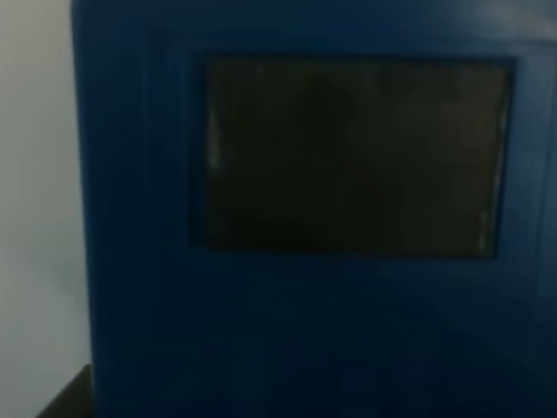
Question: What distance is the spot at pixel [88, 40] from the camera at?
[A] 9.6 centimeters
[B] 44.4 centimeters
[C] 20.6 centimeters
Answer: [A]

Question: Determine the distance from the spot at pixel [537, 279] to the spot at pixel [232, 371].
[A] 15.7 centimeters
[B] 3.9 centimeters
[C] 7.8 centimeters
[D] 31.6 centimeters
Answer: [B]

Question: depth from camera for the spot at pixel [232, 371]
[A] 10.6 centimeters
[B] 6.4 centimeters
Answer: [A]

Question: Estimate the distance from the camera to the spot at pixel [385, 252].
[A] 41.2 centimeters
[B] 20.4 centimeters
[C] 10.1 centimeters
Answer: [C]

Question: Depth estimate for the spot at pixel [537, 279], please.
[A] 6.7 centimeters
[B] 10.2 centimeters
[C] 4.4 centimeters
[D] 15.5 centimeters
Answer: [B]

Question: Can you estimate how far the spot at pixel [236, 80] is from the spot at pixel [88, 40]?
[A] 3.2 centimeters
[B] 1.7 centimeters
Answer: [B]

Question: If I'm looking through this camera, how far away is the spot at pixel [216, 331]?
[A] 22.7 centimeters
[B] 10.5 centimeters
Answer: [B]

